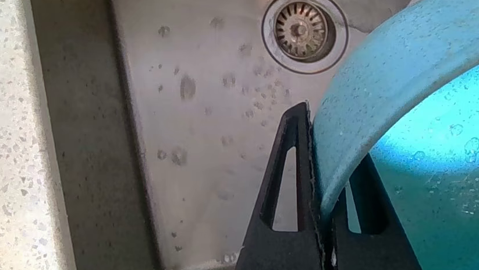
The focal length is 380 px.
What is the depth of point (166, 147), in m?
0.472
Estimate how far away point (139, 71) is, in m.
0.481
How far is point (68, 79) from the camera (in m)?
0.306
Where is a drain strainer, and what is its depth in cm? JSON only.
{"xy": [304, 28], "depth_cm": 51.6}
